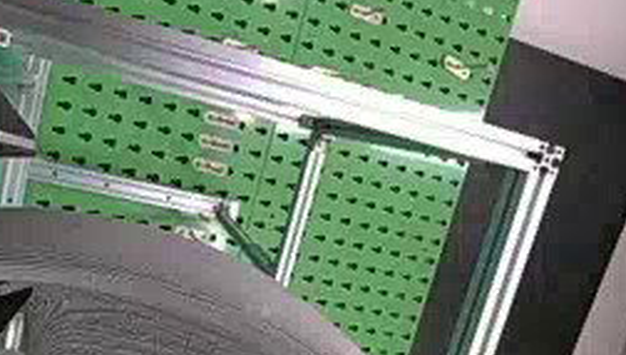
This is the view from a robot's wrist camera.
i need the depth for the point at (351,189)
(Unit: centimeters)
approximately 125.6 centimeters

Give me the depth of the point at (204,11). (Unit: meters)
approximately 1.091 meters

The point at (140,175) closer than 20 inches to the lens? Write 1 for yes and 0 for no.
0

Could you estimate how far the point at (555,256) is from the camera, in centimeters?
approximately 158.9 centimeters

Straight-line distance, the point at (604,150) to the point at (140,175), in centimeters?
approximately 127.7 centimeters

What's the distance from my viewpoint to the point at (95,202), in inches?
approximately 41.3 inches

